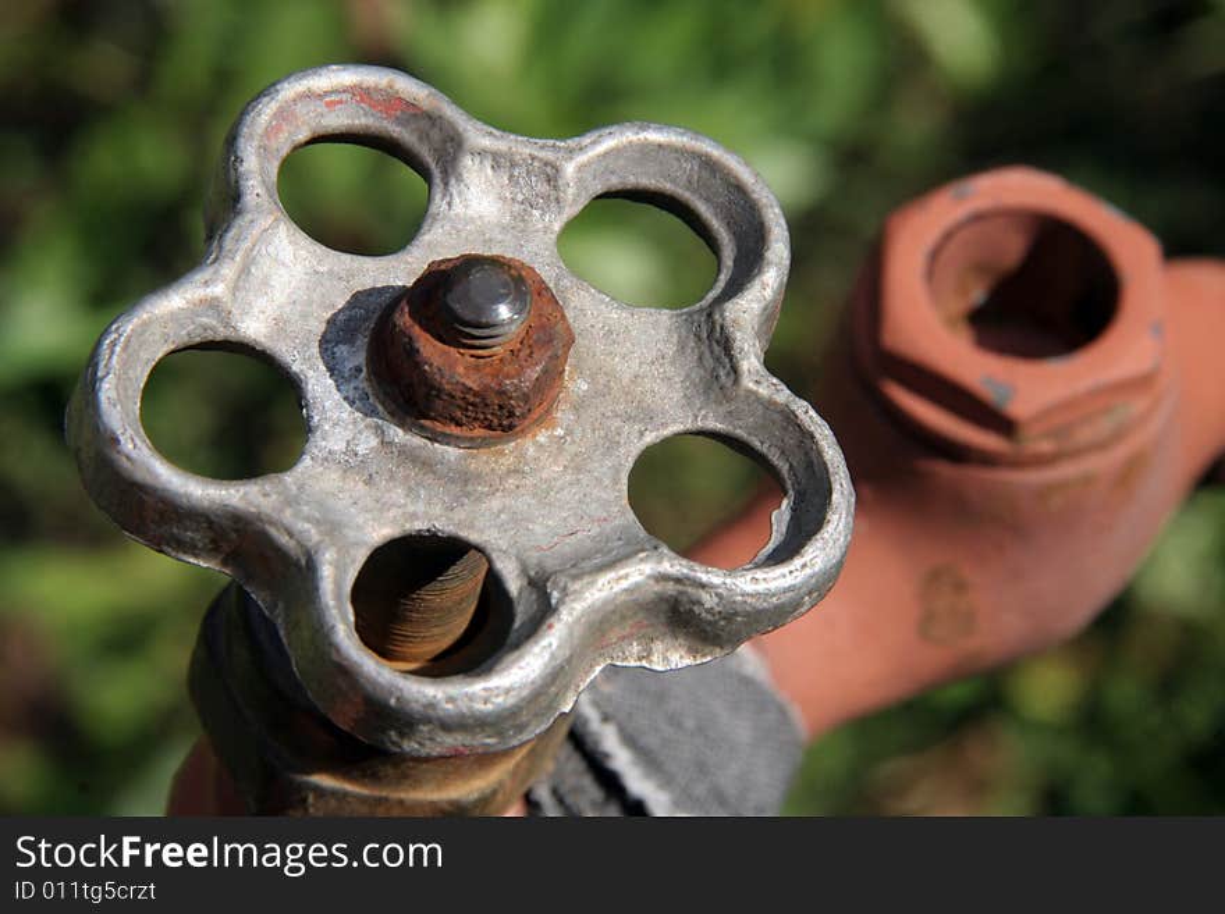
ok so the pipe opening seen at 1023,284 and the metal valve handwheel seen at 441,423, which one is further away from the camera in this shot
The pipe opening

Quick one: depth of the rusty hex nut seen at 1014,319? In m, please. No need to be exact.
0.28 metres

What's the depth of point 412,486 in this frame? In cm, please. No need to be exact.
19 centimetres

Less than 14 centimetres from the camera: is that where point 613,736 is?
No

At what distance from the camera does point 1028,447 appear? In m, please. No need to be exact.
0.25 metres

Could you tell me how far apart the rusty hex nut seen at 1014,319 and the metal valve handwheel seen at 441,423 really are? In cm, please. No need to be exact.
11 centimetres

